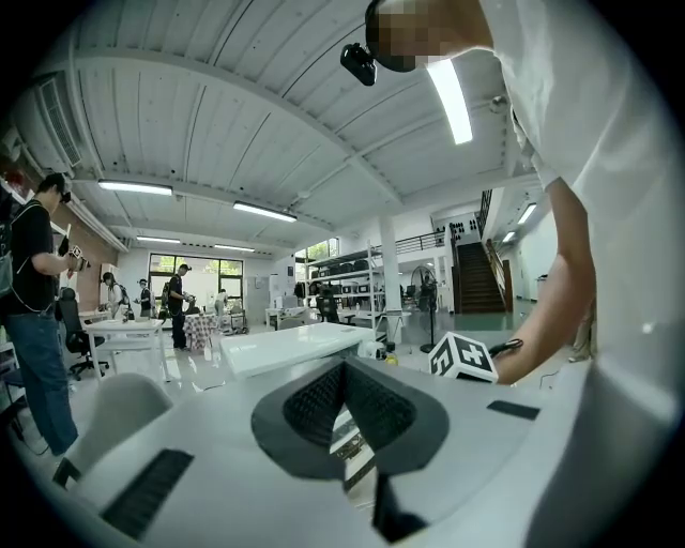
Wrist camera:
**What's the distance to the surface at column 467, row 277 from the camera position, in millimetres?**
4804 millimetres.

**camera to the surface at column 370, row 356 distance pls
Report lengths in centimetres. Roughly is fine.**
48 centimetres.

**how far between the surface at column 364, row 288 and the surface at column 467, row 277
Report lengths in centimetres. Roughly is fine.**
417 centimetres.

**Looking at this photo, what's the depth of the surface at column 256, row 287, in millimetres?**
5433 millimetres.

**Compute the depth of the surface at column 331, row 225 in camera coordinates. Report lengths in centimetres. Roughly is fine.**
422 centimetres.

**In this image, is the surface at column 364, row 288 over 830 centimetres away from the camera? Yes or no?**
No.

